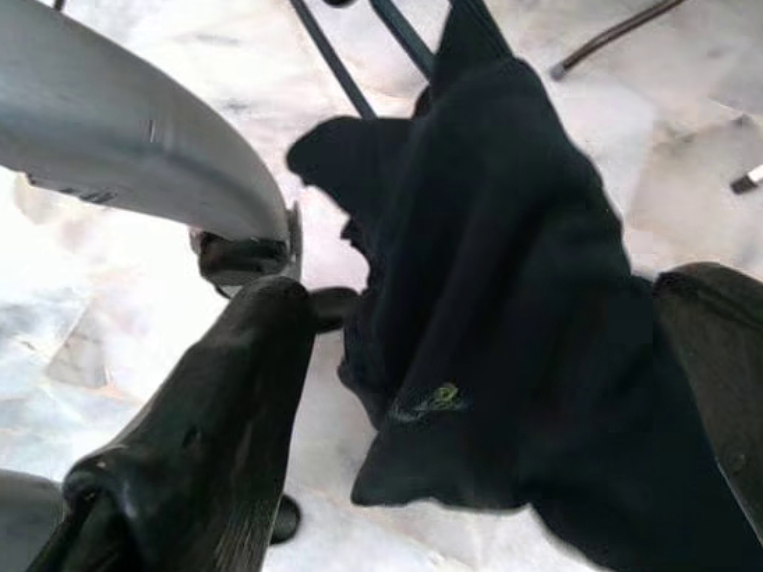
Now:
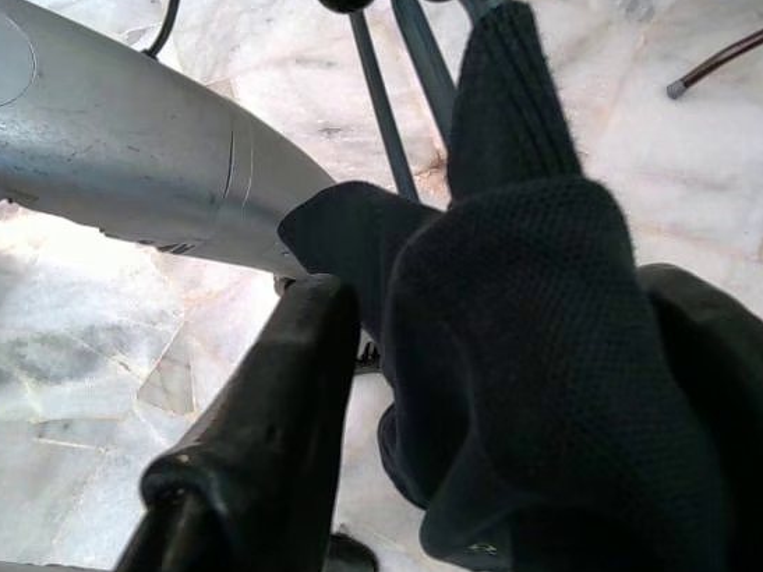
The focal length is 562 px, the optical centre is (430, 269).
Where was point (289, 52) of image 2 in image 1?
[190, 28]
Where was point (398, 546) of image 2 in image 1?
[318, 492]
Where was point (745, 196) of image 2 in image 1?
[617, 166]
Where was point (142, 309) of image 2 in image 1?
[46, 286]
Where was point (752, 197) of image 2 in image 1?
[623, 167]
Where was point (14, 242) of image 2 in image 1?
out of view
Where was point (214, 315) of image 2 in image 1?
[123, 290]
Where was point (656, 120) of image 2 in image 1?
hidden
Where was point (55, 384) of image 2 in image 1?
out of view
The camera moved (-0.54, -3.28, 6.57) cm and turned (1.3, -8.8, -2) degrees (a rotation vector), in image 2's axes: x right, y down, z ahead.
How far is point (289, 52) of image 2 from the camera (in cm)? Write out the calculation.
Same point in image 1: (190, 28)
Lens distortion: small
Without the rotation = (190, 28) rotated by (-1.3, 8.8, 2) degrees = (296, 48)
Parallax in x = 296 - 289 = 7 px, too small to triangulate
Depth by eye: about 108.6 cm
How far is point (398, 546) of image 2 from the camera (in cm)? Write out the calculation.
Same point in image 1: (318, 492)
Lens distortion: small
Without the rotation = (318, 492) rotated by (-1.3, 8.8, 2) degrees = (397, 500)
Parallax in y = 500 - 546 = -46 px
Pixels from centre = 500 - 269 = 231 px
Depth = (focal length * move down - pixels from centre * move ahead) / parallax = (562 * (-3.28) - 231 * 6.57) / (-46) = (-1843.36 - 1517.67) / (-46) = -3361.03 / (-46) = 73.1 cm
